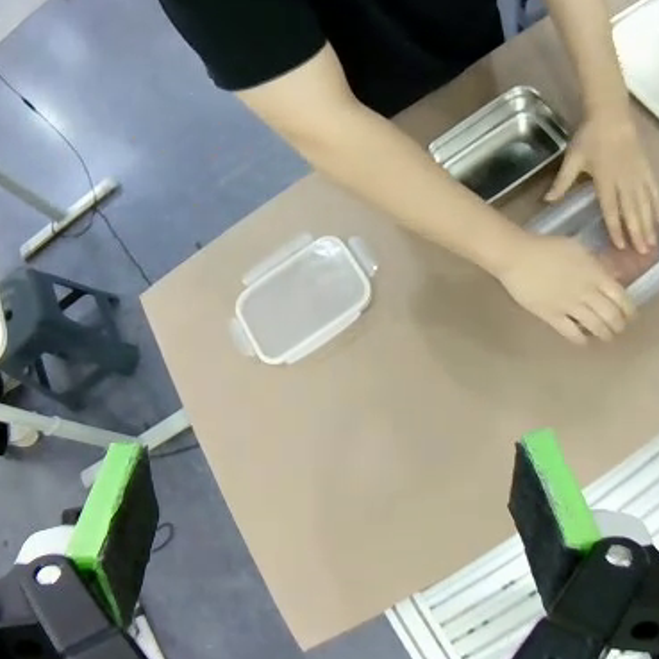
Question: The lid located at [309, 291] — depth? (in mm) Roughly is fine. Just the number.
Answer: 913

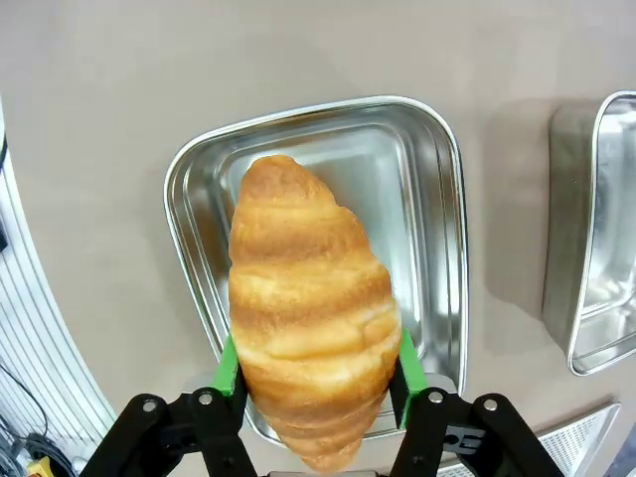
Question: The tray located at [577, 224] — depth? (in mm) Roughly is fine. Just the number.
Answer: 165

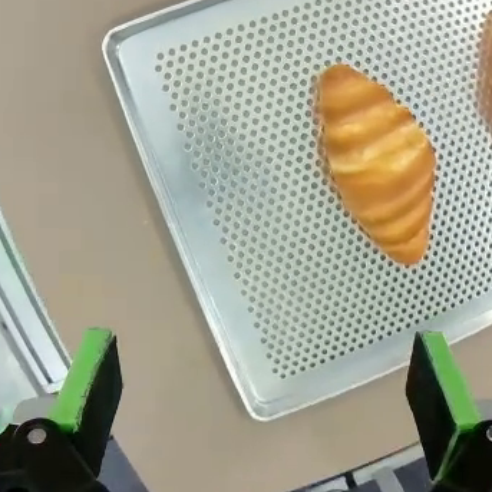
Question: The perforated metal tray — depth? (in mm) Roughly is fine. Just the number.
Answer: 378

